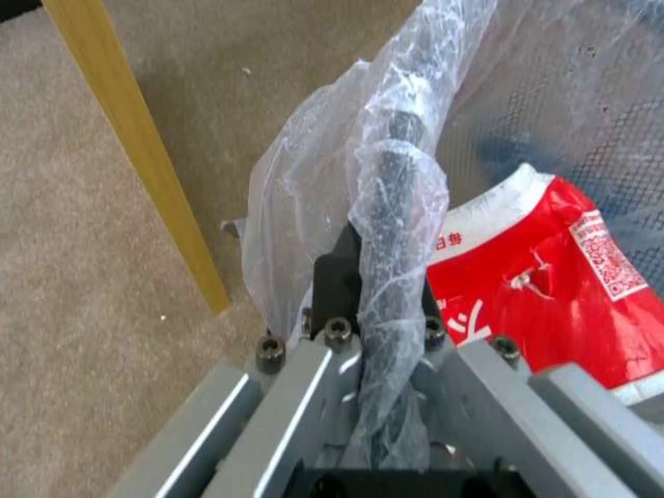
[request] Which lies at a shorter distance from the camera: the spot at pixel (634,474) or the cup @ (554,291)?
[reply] the spot at pixel (634,474)
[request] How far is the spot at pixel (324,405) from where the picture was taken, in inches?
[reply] 3.3 inches
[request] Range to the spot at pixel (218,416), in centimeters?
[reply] 7.3 centimeters
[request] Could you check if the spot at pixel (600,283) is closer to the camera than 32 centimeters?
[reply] yes
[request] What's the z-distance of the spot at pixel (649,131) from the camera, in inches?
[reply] 6.3 inches
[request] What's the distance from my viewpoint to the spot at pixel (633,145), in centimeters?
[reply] 16.7 centimeters
